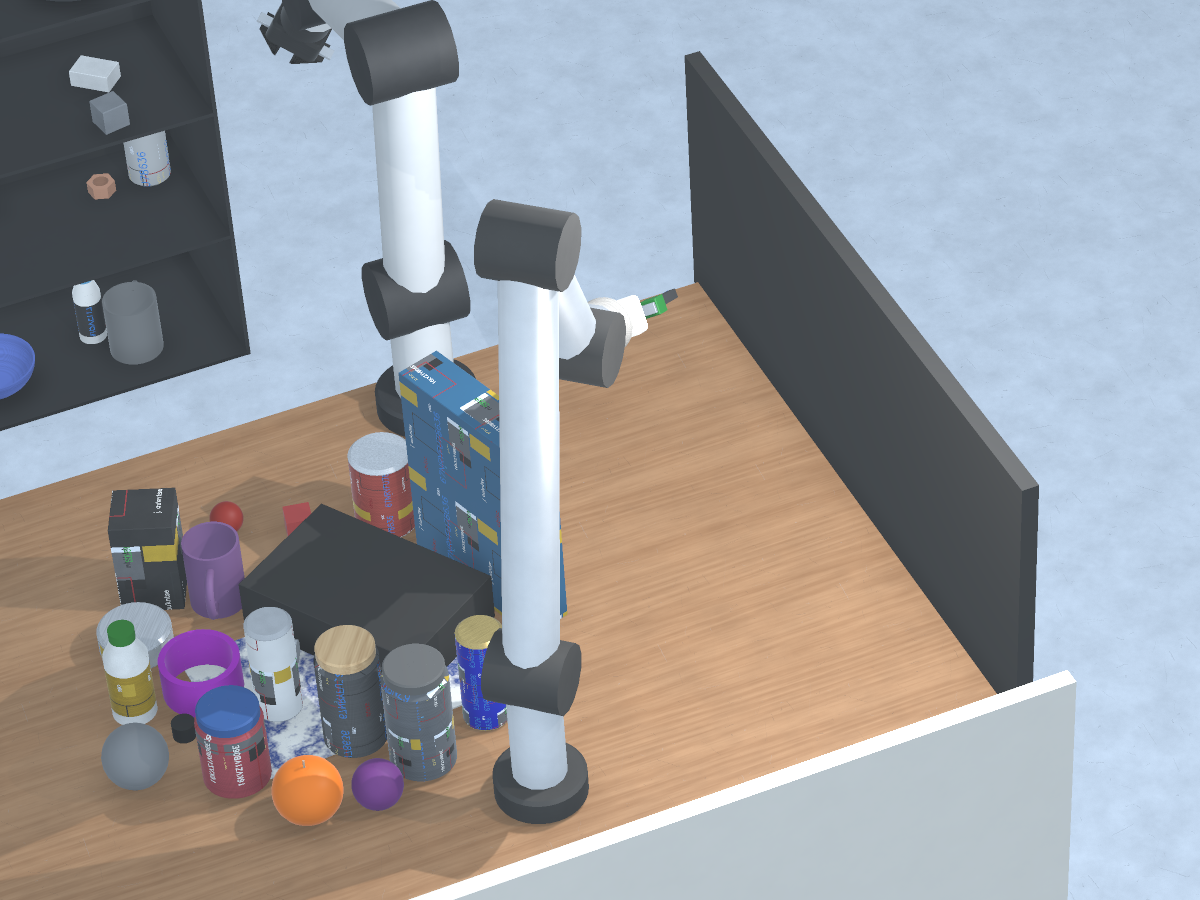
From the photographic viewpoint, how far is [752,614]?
15.029 feet

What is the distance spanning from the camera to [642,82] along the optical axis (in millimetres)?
6928

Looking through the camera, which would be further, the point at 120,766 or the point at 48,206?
the point at 48,206

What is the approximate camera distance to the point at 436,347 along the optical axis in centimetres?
477.6

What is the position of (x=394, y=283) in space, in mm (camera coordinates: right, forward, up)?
(-239, 4705, 194)

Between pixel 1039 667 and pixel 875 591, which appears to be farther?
pixel 1039 667

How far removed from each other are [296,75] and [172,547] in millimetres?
2540

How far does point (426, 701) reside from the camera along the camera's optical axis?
4324 millimetres

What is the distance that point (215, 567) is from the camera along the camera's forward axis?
456.7cm

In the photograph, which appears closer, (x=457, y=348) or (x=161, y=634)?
(x=161, y=634)

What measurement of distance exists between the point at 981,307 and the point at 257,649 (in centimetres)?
229.2

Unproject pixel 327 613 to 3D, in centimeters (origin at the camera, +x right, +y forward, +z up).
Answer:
(-30.4, 451.9, -18.3)

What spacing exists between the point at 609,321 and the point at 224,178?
7.077 feet

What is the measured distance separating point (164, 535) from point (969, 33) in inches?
110.33

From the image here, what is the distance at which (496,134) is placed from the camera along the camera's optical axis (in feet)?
22.435

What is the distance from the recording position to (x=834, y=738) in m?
4.428

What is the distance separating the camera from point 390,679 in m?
4.320
